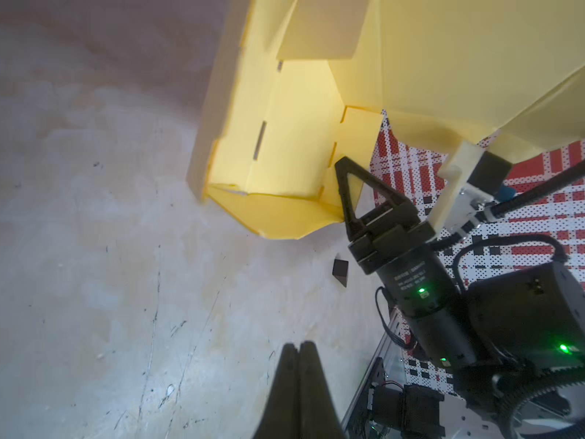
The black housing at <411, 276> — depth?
Maybe 0.218 metres.
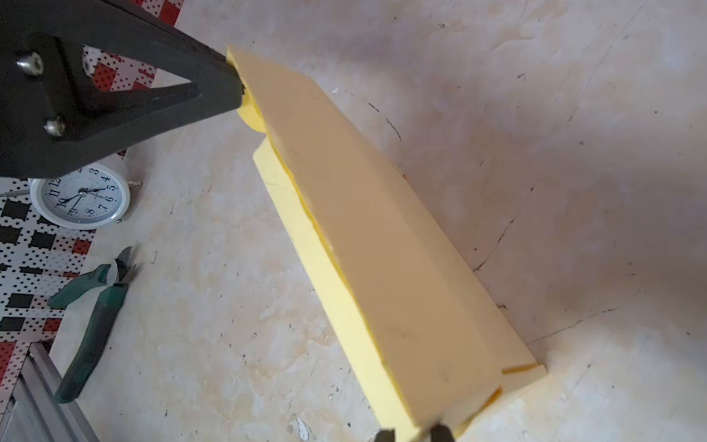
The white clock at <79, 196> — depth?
Maybe 0.456 metres.
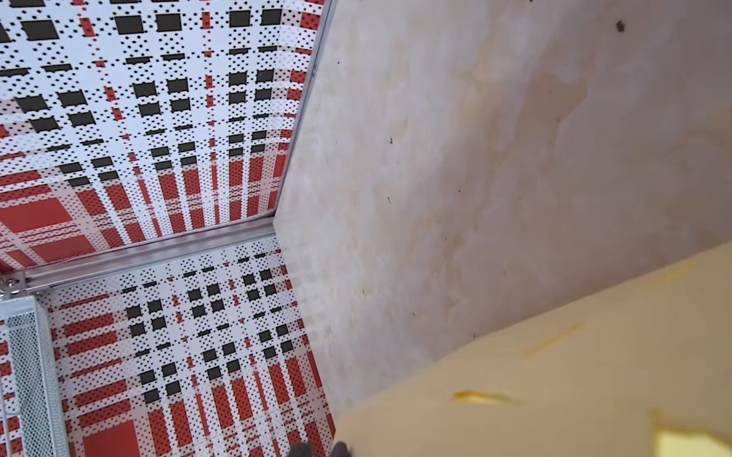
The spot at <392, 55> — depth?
Maybe 0.291 metres.
